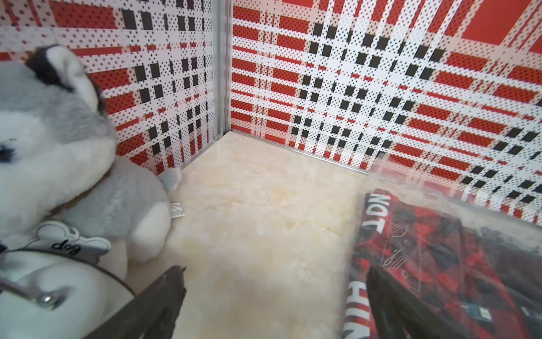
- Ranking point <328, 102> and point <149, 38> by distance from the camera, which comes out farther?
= point <328, 102>
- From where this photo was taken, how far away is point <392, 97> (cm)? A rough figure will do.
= 45
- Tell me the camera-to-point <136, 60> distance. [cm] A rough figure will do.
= 31
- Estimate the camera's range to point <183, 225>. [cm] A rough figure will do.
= 30
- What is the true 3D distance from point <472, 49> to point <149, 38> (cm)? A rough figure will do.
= 60
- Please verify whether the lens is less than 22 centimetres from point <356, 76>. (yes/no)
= no
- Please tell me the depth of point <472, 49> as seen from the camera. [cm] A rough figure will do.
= 37
